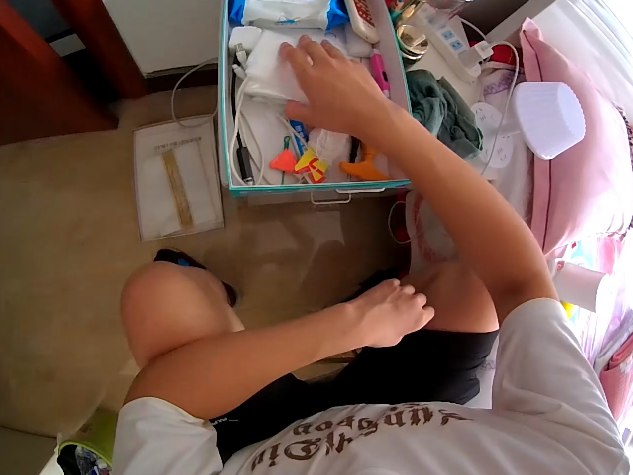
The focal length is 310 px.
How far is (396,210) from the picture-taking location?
83.0 centimetres

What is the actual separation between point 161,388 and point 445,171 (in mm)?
367

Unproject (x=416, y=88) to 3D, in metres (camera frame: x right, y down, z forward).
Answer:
(0.147, -0.223, 0.399)

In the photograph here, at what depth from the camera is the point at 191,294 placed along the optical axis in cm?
31.6

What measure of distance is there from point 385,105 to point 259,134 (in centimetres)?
17.1

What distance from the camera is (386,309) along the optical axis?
368 millimetres

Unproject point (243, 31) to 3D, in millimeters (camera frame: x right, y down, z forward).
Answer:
(-100, -289, 347)

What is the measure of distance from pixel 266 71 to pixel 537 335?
0.43 meters

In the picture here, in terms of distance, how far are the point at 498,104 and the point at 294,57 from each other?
42.4 cm

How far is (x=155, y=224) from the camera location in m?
0.76

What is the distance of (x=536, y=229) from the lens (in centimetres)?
46.3

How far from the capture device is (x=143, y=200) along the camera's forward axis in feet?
2.48

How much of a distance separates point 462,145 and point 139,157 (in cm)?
81.9

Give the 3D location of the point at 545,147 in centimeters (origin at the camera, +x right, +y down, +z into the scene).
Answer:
(31.6, -13.1, 32.1)

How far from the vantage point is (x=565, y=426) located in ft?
0.50

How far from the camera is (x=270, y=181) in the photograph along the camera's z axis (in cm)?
38.1

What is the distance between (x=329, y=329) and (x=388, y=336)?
0.09 meters

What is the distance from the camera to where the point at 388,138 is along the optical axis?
28.9 centimetres
